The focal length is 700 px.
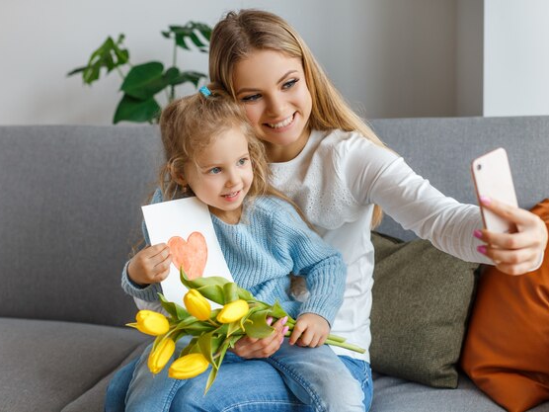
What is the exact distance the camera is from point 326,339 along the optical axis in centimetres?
127

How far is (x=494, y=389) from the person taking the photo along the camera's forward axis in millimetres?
1432

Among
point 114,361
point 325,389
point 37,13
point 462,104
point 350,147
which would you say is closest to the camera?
point 325,389

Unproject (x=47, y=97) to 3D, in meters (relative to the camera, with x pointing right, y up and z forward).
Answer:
(-1.04, 0.50, 3.20)

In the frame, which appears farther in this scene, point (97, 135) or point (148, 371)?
point (97, 135)

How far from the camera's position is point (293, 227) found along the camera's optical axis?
1347 mm

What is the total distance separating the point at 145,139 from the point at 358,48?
1121mm

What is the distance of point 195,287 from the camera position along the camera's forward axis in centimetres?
107

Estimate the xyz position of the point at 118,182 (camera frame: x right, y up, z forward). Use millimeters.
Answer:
(-461, 70, 2070)

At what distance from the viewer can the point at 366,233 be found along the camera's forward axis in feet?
4.94

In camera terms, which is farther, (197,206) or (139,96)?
(139,96)

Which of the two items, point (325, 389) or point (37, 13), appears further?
point (37, 13)

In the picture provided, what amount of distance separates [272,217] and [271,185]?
10 cm

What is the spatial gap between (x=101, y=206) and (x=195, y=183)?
86 centimetres

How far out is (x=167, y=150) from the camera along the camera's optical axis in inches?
53.6

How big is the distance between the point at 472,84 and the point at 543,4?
39cm

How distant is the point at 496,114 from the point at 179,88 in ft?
4.48

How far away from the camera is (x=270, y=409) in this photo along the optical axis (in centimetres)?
125

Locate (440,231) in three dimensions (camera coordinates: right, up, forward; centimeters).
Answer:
(27, -4, 113)

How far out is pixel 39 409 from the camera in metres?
1.55

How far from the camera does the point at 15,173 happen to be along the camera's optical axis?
2151 mm

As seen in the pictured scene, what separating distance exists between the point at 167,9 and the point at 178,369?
7.54 feet

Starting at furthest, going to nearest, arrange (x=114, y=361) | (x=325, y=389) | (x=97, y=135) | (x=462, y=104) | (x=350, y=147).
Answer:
(x=462, y=104)
(x=97, y=135)
(x=114, y=361)
(x=350, y=147)
(x=325, y=389)
